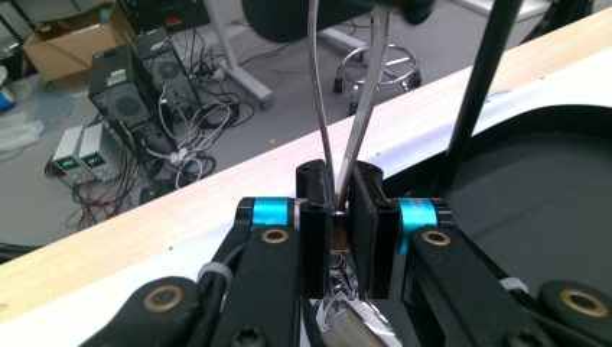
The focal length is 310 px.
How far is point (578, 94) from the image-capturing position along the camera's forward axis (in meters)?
0.304

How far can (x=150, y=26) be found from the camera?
2.200m

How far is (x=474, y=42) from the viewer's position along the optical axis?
158.2 cm

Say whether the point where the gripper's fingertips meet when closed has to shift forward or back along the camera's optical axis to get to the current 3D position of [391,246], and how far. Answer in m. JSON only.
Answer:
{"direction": "back", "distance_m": 0.034}

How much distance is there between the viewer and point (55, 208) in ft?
4.367

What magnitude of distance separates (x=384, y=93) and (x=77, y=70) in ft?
5.817

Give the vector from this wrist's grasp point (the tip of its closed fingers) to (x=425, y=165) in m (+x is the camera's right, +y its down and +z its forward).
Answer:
(0.081, -0.014, 0.124)

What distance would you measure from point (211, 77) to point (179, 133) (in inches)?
18.43

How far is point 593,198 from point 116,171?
152.2cm

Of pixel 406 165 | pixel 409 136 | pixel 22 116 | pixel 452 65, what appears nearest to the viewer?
pixel 406 165

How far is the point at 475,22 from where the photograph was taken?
1712 mm

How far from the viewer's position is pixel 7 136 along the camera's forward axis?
69.77 inches

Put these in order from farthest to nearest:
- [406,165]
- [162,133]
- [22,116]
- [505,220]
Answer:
[22,116], [162,133], [406,165], [505,220]

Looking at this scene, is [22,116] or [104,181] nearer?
[104,181]

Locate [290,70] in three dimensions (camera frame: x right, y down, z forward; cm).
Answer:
(-8.4, -56.5, 171.1)

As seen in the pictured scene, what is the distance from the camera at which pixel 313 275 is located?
0.083m

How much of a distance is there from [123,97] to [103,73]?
0.155 meters

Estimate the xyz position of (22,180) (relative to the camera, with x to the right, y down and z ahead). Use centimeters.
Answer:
(-137.6, 3.1, 150.7)

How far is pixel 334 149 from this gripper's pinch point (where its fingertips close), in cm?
21.8

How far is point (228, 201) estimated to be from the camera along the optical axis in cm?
30.6

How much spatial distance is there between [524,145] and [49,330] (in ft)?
1.313

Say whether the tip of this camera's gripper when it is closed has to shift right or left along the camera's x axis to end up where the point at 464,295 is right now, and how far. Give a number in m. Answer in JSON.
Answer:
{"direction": "right", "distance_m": 0.017}

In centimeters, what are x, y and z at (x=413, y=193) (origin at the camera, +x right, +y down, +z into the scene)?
(8.5, 1.5, 24.7)

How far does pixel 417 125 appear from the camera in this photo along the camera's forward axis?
33.5cm

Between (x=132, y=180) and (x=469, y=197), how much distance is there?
4.638 ft

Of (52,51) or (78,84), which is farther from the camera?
(78,84)
